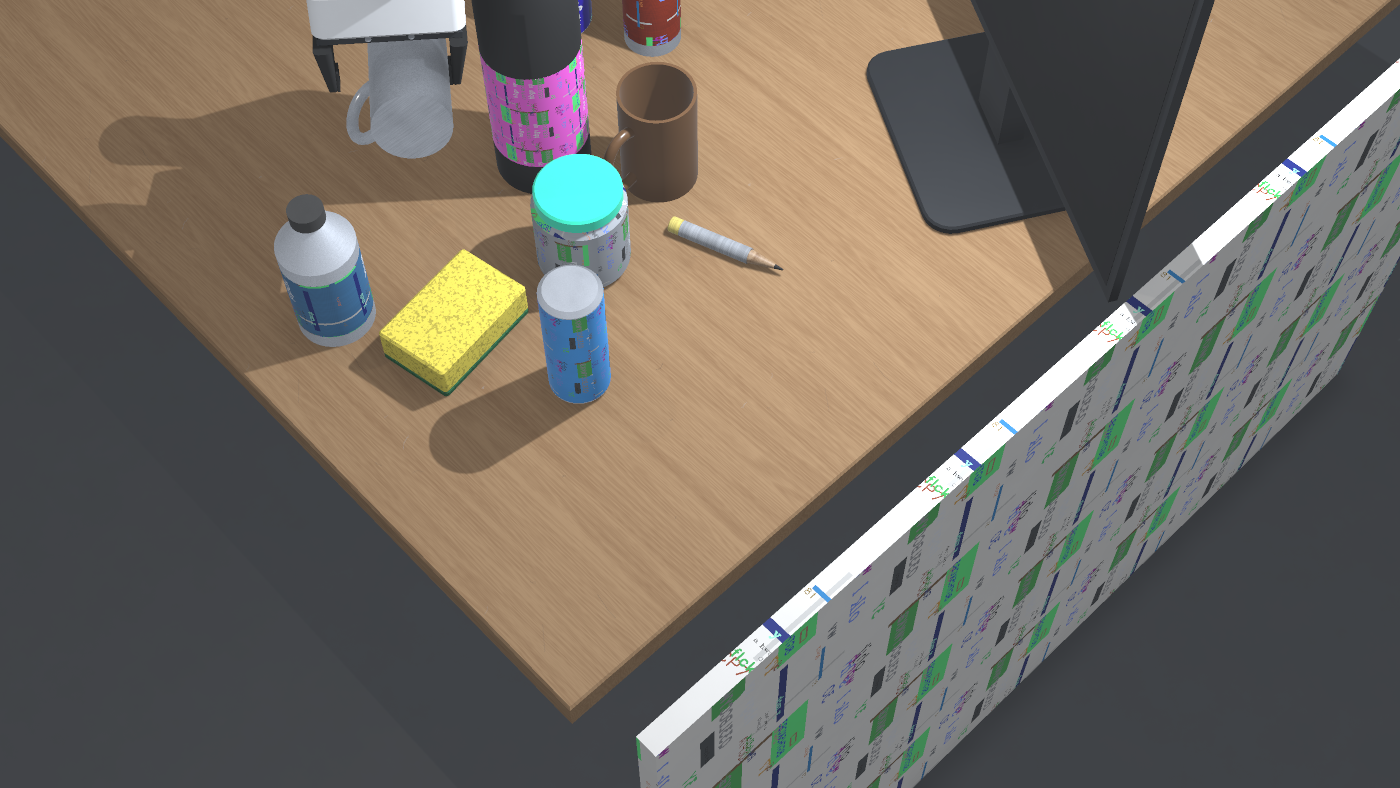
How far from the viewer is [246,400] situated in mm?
2265

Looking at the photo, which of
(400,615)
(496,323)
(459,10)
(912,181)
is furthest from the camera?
(400,615)

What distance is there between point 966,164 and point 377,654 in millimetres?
892

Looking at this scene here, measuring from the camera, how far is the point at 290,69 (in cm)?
175.4

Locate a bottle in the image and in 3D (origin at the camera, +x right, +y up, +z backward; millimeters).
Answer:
(324,273), at (-307, 98, -1496)

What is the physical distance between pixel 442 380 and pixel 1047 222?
0.56 metres

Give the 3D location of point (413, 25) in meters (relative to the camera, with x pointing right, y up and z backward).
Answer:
(-0.226, 0.290, -1.444)

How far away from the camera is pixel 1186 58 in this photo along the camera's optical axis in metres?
1.23

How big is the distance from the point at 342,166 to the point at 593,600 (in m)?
0.51

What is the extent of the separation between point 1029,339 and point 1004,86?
0.72m

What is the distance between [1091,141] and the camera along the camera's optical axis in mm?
1427

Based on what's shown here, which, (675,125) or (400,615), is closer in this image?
(675,125)

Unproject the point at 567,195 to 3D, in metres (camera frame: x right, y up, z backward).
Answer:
(-0.112, 0.167, -1.545)

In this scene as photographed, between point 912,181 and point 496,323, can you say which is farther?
point 912,181

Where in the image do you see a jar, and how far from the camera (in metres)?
(581,216), 1.533 metres

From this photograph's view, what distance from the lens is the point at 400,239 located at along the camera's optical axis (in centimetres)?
164.5

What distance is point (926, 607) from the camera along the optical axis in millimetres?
1523

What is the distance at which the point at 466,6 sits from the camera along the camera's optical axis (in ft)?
5.89

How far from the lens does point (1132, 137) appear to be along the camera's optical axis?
1.34 m
